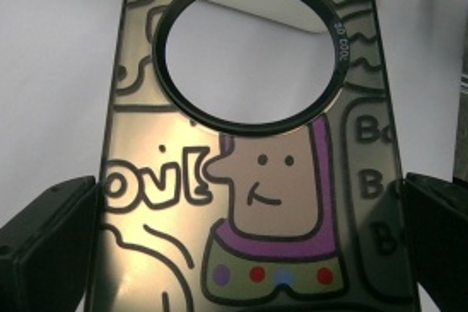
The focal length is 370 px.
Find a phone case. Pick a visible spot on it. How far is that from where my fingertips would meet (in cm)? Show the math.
Where the fingertips would meet: pixel (242, 196), depth ≈ 11.4 cm
Phone case: pixel (251, 280), depth ≈ 7.9 cm
Forward = object depth − fingertip depth = 7.9 − 11.4 = -3.5 cm
Right of the fingertips ≈ -0.1 cm
Down from the fingertips ≈ 1.6 cm
Straight-line distance = √(forward² + right² + down²) = √((-3.5)² + (-0.1)² + 1.6²) = 3.8 cm
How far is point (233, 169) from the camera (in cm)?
8.8
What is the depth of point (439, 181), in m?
0.082
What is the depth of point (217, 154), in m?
0.089
